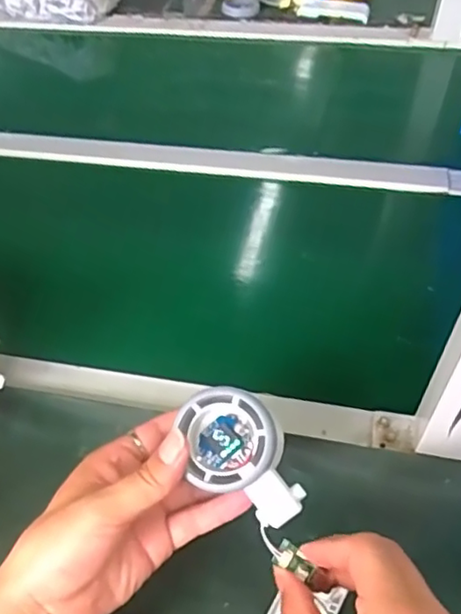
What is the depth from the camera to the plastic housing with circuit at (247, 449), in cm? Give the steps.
Opposite edges: (210, 387), (262, 527)
Physical size parallel to the image plane ≈ 8.2 cm
Size in the image = sqrt((262 - 210)^2 + (527 - 387)^2) = 149 px
Focal length ≈ 610 px
Distance from the camera = focal length * physical size / size in the image = 610 * 8.2 / 149 = 33.6 cm
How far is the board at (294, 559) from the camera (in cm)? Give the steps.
Opposite edges: (274, 547), (316, 572)
Physical size parallel to the image plane ≈ 2.9 cm
Size in the image = sqrt((316 - 274)^2 + (572 - 547)^2) = 49 px
Distance from the camera = focal length * physical size / size in the image = 610 * 2.9 / 49 = 36.1 cm
